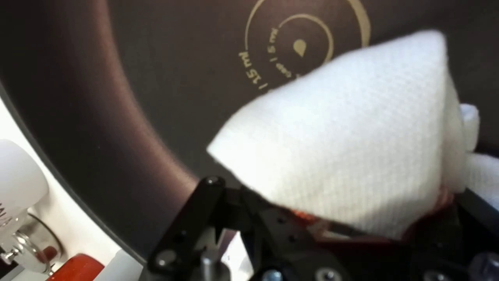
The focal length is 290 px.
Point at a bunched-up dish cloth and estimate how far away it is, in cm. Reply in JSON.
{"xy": [351, 137], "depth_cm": 10.9}
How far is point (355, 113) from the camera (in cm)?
10.9
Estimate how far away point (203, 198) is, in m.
0.121
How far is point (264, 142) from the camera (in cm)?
12.0
